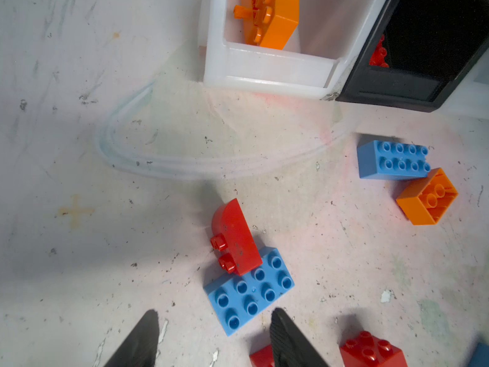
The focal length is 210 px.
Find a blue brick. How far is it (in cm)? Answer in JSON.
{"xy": [240, 296], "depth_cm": 15.4}
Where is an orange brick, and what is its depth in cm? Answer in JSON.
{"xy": [430, 193], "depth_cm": 21.0}
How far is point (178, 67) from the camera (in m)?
0.187
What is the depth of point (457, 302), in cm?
22.2
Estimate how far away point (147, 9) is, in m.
0.189
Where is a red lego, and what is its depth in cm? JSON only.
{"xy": [232, 238], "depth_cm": 14.6}
